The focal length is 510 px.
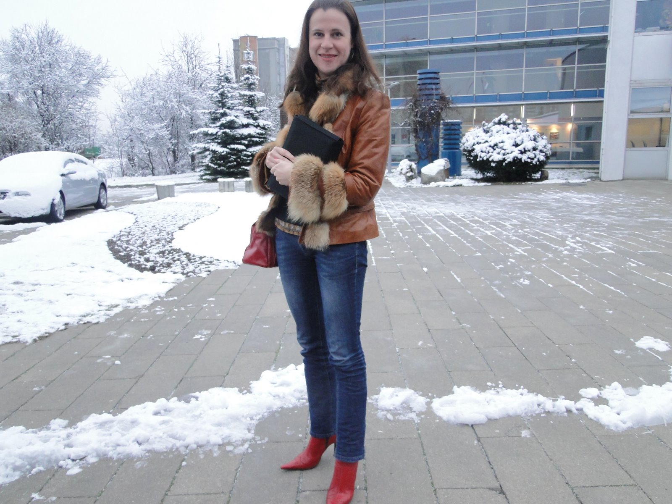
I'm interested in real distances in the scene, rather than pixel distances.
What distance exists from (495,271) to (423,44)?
24.4 meters

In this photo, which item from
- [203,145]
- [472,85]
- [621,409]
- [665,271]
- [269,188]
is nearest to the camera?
[269,188]

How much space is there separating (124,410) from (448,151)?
19051mm

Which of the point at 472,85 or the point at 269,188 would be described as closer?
the point at 269,188

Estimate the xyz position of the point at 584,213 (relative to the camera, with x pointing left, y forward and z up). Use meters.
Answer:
(-4.90, 10.15, 0.77)

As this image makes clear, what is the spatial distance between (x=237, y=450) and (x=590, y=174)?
74.4ft

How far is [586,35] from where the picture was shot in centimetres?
2559

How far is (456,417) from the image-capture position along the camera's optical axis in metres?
2.63

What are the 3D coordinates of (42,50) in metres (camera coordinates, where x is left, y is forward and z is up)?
(14.25, 25.02, 9.79)

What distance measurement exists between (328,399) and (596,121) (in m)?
28.6

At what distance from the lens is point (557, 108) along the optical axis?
26.6 metres

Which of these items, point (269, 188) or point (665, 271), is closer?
point (269, 188)

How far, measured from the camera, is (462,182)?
17.9 metres

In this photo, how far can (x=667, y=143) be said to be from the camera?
1708 centimetres

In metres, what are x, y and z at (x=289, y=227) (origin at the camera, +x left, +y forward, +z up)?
(0.19, 2.04, 0.10)

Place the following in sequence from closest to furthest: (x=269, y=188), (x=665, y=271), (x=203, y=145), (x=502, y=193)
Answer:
(x=269, y=188), (x=665, y=271), (x=502, y=193), (x=203, y=145)

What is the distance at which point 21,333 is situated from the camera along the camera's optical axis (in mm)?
4016

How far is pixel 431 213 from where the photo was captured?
10.7m

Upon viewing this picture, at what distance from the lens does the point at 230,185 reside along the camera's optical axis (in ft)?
50.8

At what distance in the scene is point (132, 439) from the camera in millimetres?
2506

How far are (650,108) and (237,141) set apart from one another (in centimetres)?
1565

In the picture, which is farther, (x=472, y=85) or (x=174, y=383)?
(x=472, y=85)

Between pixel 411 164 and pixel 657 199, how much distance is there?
28.6 feet
